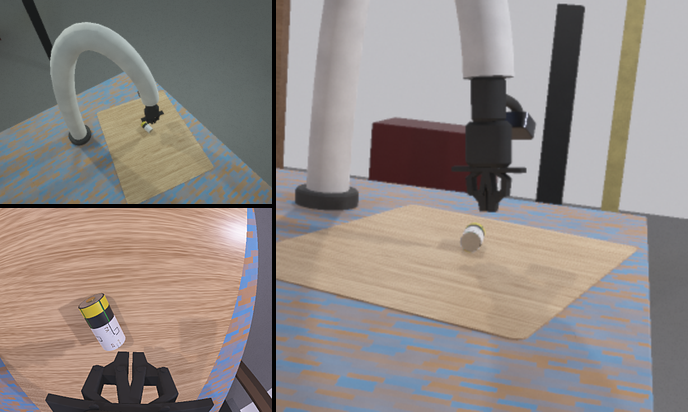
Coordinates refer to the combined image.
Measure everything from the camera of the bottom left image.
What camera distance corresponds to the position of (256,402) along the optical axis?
967mm

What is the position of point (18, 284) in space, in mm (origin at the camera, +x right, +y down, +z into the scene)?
(-122, -28, 118)

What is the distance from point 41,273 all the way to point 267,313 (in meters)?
2.029

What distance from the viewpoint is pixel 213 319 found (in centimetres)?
17.1

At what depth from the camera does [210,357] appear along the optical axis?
20.3 cm

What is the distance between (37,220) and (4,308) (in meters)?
0.105

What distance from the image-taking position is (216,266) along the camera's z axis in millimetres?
141

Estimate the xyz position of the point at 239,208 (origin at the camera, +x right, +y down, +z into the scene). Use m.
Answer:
(0.119, -0.120, 0.112)

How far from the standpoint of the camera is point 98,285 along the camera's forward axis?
0.440 ft

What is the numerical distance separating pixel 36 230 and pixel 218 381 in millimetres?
376

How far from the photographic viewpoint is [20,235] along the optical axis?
9.8 centimetres

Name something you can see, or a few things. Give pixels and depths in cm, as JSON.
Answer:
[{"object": "battery", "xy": [102, 322], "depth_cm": 12.2}]

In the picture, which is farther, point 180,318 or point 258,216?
point 258,216

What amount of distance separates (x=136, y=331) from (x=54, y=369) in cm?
12.7

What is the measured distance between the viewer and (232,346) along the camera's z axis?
206 millimetres

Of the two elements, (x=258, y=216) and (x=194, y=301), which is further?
(x=258, y=216)

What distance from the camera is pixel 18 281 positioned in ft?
0.382
